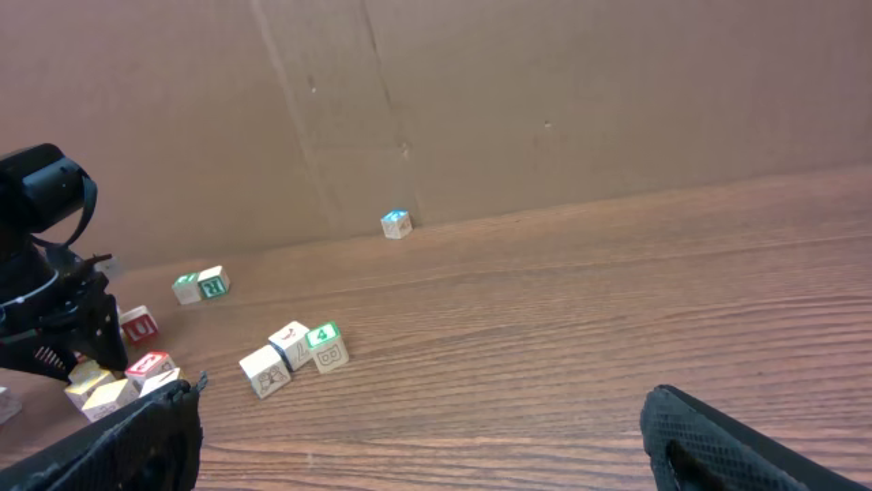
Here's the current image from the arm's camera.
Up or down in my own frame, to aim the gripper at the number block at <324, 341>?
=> down
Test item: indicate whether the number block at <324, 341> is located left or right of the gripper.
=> left
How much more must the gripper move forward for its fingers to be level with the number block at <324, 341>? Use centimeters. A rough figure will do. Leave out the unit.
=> 25
